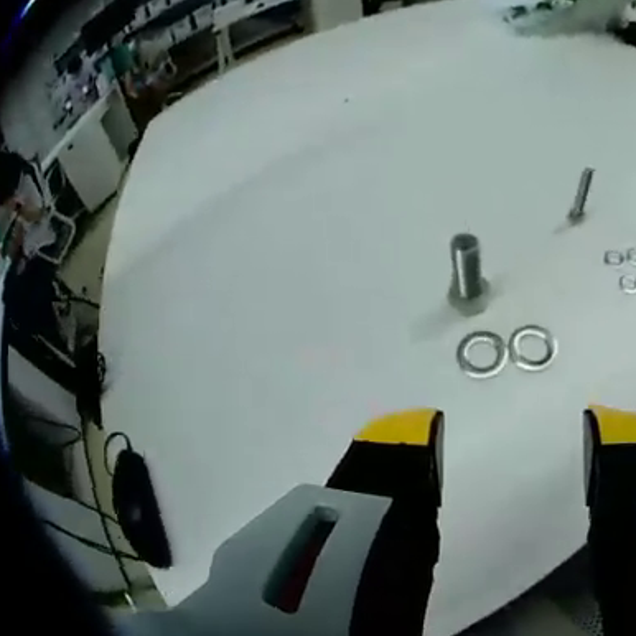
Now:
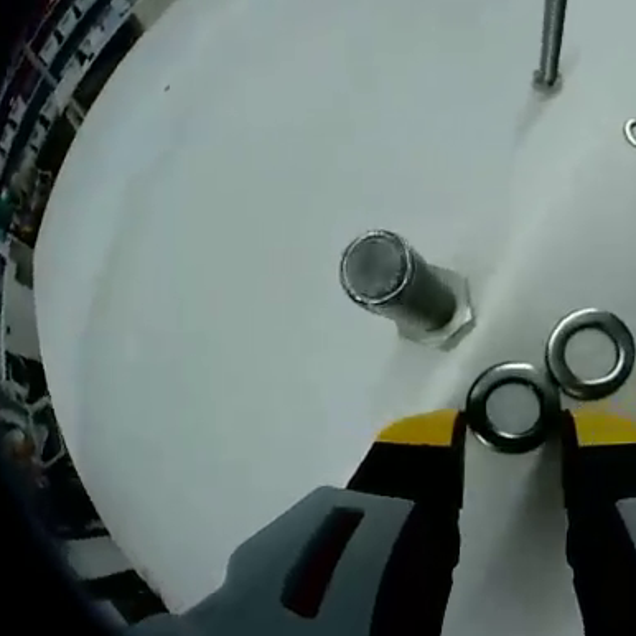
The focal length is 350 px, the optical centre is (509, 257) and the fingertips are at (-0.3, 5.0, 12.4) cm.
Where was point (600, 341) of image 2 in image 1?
[542, 344]
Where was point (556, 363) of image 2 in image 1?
[515, 343]
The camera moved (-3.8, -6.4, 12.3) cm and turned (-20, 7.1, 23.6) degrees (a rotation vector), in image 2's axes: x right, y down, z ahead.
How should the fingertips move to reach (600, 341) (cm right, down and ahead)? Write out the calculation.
Match in image 1: (542, 344)
Lens distortion: small
Without the rotation = (542, 344) rotated by (20, -7.1, -23.6) degrees = (506, 212)
Parallax in y = 212 − 341 = -129 px
Pixels from centre = 212 − 257 = -45 px
Depth = (focal length × move down − pixels from centre × move ahead) ÷ parallax = (350 × (-6.4) − (-45) × 12.3) ÷ (-129) = (-2240 − (-553.5)) ÷ (-129) = -1686.5 ÷ (-129) = 13.1 cm
Right of the camera ≈ 3.6 cm
Down from the camera ≈ 3.3 cm
Offset = (right, down, depth) − fingertips = (3.6, 3.3, 13.1) − (-0.3, 5.0, 12.4) = (3.9, -1.7, 0.7) cm
Between the fingers? maybe
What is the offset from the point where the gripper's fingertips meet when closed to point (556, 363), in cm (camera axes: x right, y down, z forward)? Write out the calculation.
Match in image 1: (515, 343)
Lens distortion: small
Without the rotation = (515, 343) rotated by (20, -7.1, -23.6) degrees = (481, 222)
Parallax in y = 222 − 363 = -141 px
Pixels from centre = 222 − 257 = -35 px
Depth = (focal length × move down − pixels from centre × move ahead) ÷ parallax = (350 × (-6.4) − (-35) × 12.3) ÷ (-141) = (-2240 − (-430.5)) ÷ (-141) = -1809.5 ÷ (-141) = 12.8 cm
Right of the camera = (x − centre x) × depth ÷ focal length = (556 − 509) × 12.8 ÷ 350 = 1.7 cm
Down from the camera = (y − centre y) × depth ÷ focal length = (363 − 257) × 12.8 ÷ 350 = 3.9 cm
Offset = (right, down, depth) − fingertips = (1.7, 3.9, 12.8) − (-0.3, 5.0, 12.4) = (2.0, -1.1, 0.4) cm
Between the fingers? maybe
